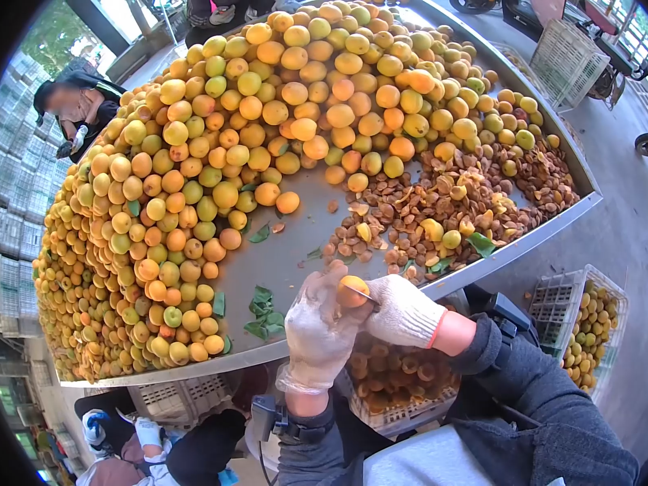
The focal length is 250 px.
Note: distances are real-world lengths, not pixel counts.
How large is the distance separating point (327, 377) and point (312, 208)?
30.7 centimetres

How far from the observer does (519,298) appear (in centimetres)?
70.0

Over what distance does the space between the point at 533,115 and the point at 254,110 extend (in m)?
0.640

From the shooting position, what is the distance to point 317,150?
42.6 cm

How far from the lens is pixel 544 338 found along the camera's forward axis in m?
0.507

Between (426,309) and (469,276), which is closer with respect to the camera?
(426,309)

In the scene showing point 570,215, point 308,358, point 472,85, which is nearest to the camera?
point 308,358

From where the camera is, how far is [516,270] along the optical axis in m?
0.705

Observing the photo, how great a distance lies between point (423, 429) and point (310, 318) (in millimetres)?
494

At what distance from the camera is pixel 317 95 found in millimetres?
388

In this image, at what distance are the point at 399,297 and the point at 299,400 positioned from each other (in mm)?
168

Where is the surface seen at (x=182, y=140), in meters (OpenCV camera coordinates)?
(-0.247, -0.174, 0.352)

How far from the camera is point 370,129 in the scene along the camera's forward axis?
1.368ft

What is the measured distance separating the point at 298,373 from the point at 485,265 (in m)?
0.317

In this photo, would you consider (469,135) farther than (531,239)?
Yes

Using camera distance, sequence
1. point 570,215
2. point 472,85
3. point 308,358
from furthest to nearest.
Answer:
point 472,85
point 570,215
point 308,358

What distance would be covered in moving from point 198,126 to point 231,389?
913mm

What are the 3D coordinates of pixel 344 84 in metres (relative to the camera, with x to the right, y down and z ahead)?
(0.030, -0.272, 0.366)

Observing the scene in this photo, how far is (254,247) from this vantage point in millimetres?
471

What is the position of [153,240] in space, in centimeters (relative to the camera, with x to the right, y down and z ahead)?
(-31.2, -0.5, 37.7)

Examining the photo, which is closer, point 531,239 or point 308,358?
point 308,358

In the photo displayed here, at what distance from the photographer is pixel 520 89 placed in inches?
16.03

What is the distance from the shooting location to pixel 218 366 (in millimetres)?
376
